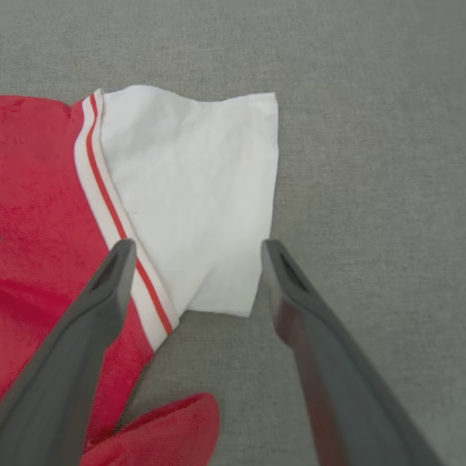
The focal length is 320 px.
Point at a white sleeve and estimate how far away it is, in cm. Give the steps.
Position in the image: (191, 153)
Endpoints: (119, 198), (272, 206)
Span in pixels = √((272 − 119)² + (206 − 198)²) = 153 px
True span ≈ 8.9 cm
Depth = focal length × true span ÷ span in pixels = 320 × 8.9 ÷ 153 = 18.6 cm
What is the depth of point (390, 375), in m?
0.16
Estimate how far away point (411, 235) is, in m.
0.18
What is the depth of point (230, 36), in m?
0.23
